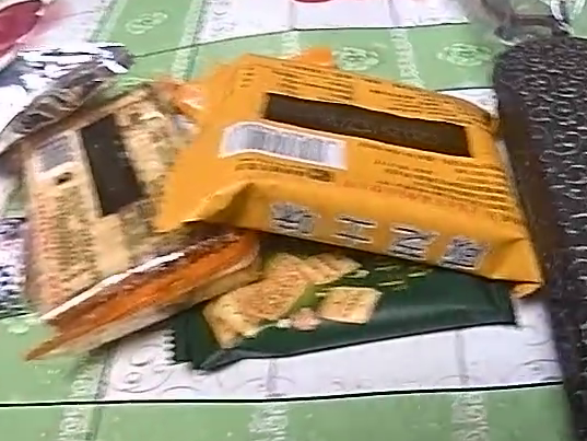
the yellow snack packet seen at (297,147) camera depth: 167 millimetres
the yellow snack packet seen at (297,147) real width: 86 millimetres
